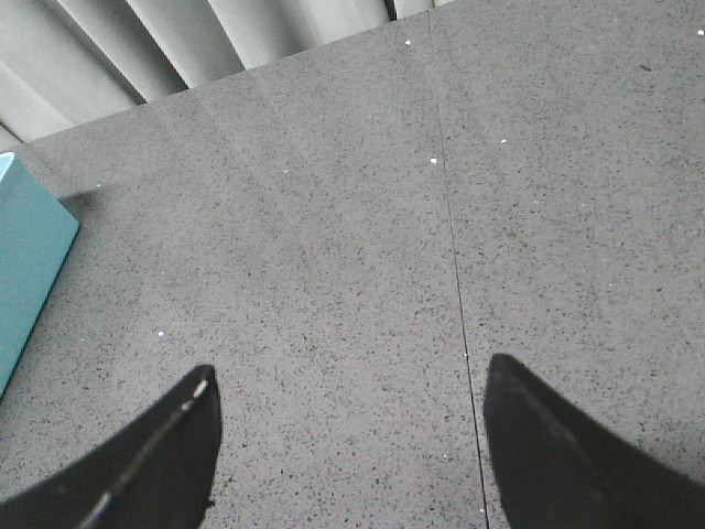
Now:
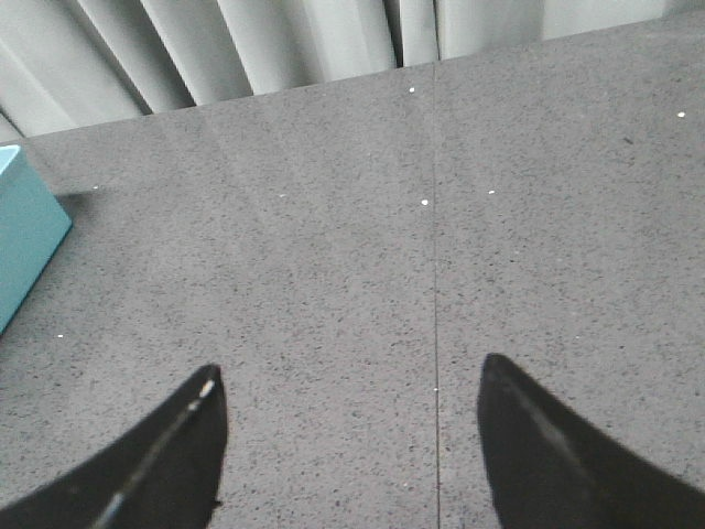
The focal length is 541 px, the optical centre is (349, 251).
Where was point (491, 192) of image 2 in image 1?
[503, 141]
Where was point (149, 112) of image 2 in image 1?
[142, 102]
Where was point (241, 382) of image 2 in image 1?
[266, 368]
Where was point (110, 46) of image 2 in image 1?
[93, 38]
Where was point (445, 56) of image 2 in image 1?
[439, 3]
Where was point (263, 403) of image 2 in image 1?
[291, 387]
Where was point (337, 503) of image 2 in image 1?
[377, 480]
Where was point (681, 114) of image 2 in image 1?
[700, 32]
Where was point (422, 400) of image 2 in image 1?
[452, 367]
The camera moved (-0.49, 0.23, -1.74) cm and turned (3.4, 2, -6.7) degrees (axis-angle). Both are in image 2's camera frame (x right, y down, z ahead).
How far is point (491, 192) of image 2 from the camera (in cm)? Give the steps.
Same point in image 1: (503, 141)
Lens distortion: small
Corrected for the turn = (503, 141) rotated by (-3.4, -2, 6.7) degrees = (491, 192)
Disparity in x = 491 − 491 = 0 px, too small to triangulate
Estimated depth ≈ 48.0 cm
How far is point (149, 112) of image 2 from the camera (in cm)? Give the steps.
Same point in image 1: (142, 102)
Lens distortion: small
Corrected for the turn = (142, 102) rotated by (-3.4, -2, 6.7) degrees = (141, 110)
Disparity in x = 141 − 149 = -8 px, too small to triangulate
Estimated depth ≈ 75.7 cm
